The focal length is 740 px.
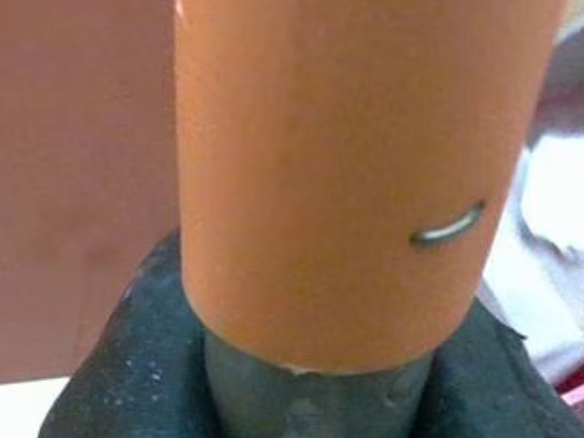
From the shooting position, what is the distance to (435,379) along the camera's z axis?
67mm

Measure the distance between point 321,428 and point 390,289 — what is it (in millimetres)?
15

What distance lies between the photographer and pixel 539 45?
0.058 meters

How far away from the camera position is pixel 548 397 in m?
0.067

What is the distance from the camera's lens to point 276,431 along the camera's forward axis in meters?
0.064

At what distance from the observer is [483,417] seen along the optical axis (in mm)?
63

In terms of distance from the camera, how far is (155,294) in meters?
0.072

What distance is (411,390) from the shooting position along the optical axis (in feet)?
0.213

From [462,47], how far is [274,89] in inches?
0.55

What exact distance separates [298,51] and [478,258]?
2.2 cm

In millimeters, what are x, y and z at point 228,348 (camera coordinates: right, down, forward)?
(-6, 11, 62)

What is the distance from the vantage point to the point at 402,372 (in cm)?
6.2

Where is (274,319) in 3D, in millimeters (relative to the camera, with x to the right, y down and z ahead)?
(-1, 8, 58)

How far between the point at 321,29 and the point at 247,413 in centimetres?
3.4

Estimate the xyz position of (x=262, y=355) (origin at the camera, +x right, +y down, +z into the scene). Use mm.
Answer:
(-2, 11, 60)

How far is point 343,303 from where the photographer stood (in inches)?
2.24
